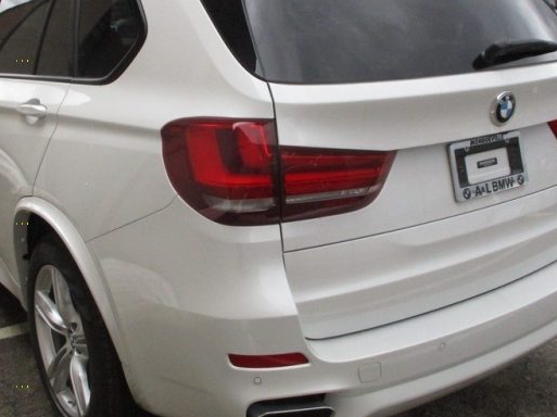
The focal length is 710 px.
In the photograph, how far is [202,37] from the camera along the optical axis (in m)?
1.93

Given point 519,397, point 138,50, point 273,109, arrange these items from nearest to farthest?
point 273,109, point 138,50, point 519,397

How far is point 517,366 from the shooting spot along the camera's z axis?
10.5ft

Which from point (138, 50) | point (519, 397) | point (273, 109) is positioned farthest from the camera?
point (519, 397)

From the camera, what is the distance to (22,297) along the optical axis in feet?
9.54

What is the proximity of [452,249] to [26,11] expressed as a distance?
2.06m

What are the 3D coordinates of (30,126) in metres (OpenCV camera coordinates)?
(-0.92, -0.30, 2.57)

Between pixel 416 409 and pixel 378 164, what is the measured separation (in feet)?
4.36

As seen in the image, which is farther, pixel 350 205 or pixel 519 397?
pixel 519 397

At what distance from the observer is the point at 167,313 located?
1.97 metres

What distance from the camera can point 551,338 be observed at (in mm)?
2431

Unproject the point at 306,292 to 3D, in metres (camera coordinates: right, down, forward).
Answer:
(0.07, 0.22, 1.89)

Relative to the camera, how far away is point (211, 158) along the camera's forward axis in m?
1.84

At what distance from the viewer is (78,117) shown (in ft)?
7.49

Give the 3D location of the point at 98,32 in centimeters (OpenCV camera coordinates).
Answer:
(-63, -61, 239)

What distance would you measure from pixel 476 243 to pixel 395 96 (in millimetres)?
551

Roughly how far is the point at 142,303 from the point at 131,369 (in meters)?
0.26

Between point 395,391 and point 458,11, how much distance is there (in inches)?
47.4

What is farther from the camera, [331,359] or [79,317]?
[79,317]

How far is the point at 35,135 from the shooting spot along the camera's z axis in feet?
8.29

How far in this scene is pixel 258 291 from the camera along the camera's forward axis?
1842 millimetres

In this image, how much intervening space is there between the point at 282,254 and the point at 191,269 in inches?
9.9
